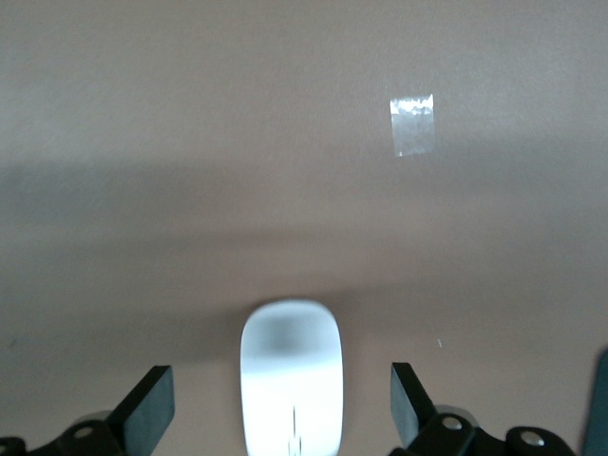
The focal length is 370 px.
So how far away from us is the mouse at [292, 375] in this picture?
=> 21.2 cm
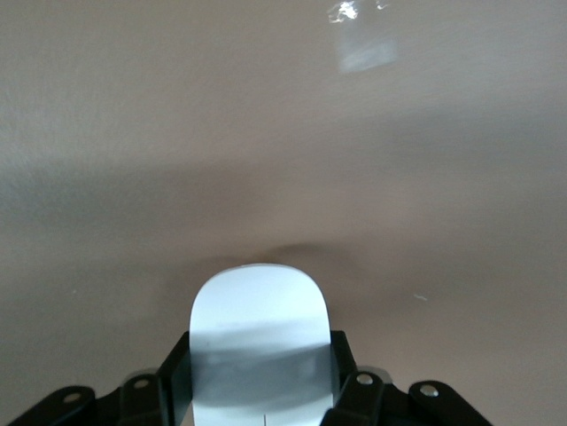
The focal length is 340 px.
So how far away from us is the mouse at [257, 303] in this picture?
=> 14.0 cm
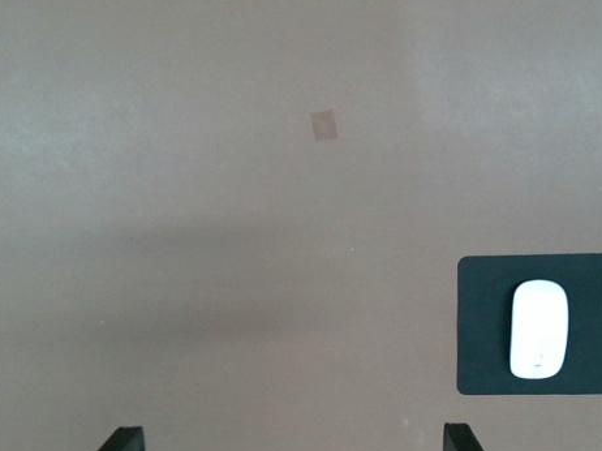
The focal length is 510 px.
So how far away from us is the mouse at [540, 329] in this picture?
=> 53.1 cm
